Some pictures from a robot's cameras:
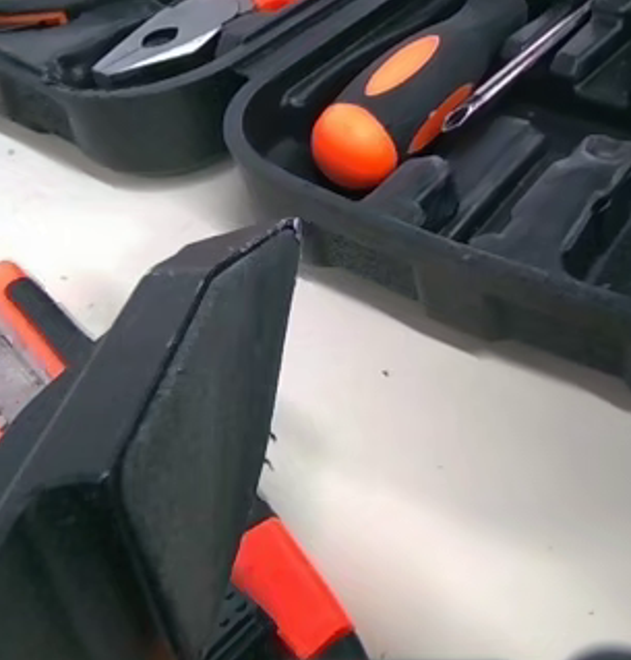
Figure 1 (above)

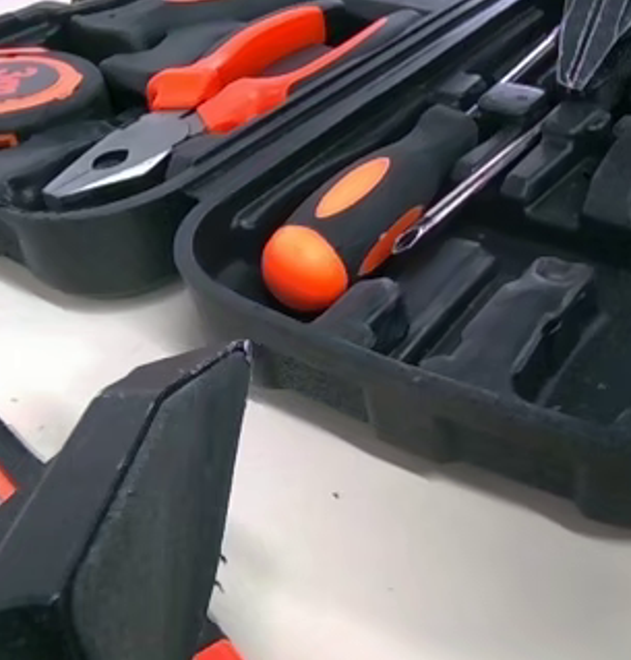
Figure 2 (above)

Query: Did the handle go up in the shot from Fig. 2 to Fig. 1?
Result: yes
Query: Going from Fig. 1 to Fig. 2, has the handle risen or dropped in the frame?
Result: dropped
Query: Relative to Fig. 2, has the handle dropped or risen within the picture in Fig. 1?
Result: risen
